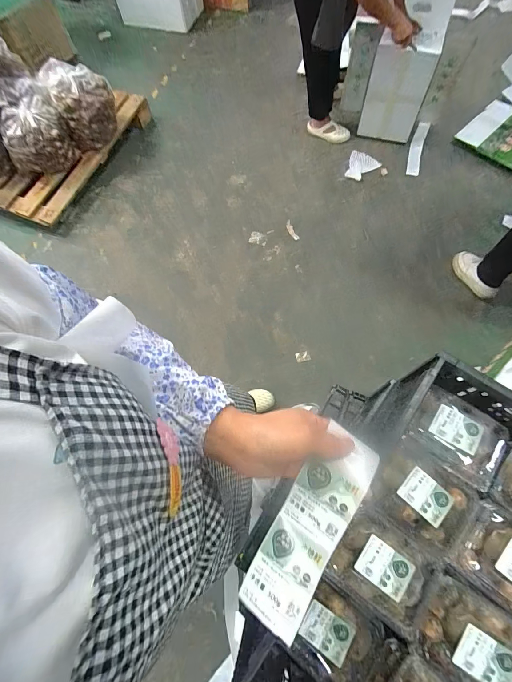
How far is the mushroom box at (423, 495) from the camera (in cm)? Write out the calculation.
Endpoints: (381, 456), (466, 526)
Real size ≈ 19.3 cm
Apparent size = sqrt((466 - 381)^2 + (526 - 456)^2) = 110 px
Focal length ≈ 320 px
Distance from the camera = focal length * real size / apparent size = 320 * 19.3 / 110 = 56.1 cm
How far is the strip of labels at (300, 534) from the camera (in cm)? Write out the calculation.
Endpoints: (355, 437), (261, 622)
Real size ≈ 20.5 cm
Apparent size = sqrt((355 - 261)^2 + (622 - 437)^2) = 208 px
Distance from the camera = focal length * real size / apparent size = 320 * 20.5 / 208 = 31.5 cm
